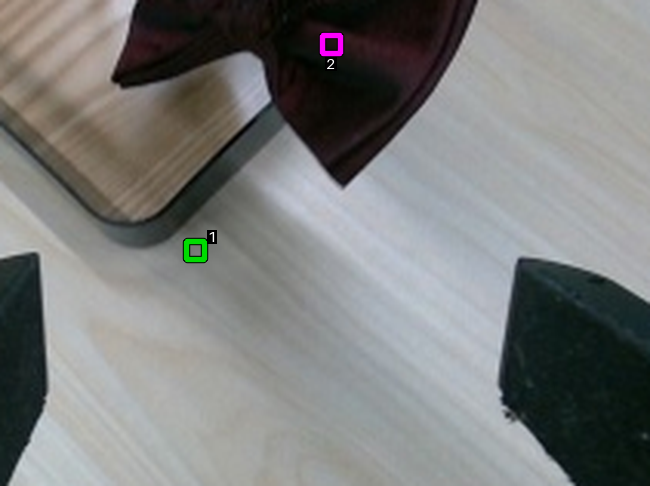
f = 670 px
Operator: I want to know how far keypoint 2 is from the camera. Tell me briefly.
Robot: Keypoint 2 appears at a camera distance of 16.5 cm.
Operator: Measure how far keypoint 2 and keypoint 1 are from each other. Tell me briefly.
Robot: The segment joining keypoint 2 and keypoint 1 has a length of 10.6 cm.
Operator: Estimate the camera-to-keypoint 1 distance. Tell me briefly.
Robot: The z-distance from the camera to keypoint 1 is 24.4 cm.
